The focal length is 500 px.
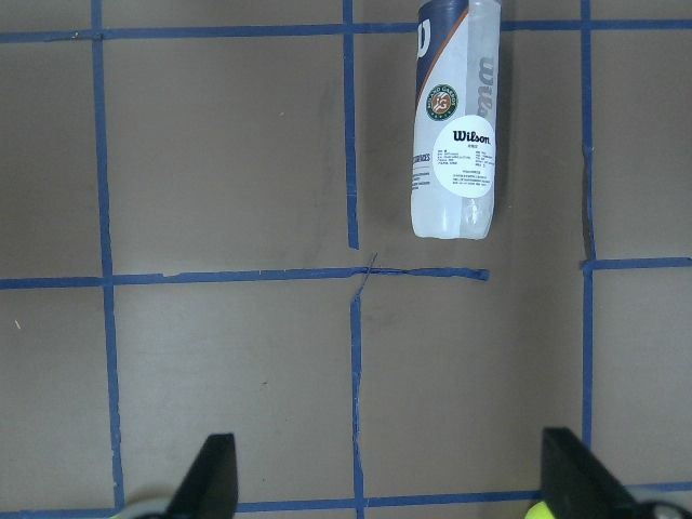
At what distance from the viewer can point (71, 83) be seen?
483 mm

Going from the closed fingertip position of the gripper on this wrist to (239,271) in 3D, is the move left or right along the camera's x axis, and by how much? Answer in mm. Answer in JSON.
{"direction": "left", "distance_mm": 118}

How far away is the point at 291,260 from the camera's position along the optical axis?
19.55 inches

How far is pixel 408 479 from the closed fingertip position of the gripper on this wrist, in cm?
38.7

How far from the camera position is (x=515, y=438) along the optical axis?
1.671 feet

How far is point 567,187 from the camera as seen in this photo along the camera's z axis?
503 millimetres

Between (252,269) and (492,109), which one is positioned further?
(252,269)

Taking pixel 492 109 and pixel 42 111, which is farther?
pixel 42 111

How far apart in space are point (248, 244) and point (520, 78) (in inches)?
12.47

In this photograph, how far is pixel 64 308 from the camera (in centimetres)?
49.2

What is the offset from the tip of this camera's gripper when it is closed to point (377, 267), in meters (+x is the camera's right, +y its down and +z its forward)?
(0.018, -0.051, 0.339)

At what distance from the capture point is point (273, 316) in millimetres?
498

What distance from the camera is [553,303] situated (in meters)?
0.506

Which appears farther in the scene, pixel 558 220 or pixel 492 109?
pixel 558 220

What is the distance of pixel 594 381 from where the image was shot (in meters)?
0.510

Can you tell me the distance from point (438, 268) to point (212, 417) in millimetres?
270

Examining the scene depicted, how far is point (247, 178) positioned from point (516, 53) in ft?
0.965

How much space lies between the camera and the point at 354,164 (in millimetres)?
496

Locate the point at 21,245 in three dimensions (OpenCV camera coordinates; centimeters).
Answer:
(-31.8, -1.5, 48.8)

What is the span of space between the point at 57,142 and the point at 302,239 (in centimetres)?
25.4

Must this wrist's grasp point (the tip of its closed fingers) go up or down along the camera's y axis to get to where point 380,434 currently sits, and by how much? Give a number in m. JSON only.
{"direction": "down", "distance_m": 0.116}

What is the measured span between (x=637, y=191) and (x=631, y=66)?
0.411 ft

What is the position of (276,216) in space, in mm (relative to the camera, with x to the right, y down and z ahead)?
(-70, -44, 495)

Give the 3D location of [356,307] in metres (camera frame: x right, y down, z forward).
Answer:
(0.009, 0.046, 0.500)

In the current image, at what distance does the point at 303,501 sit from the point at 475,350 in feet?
0.755
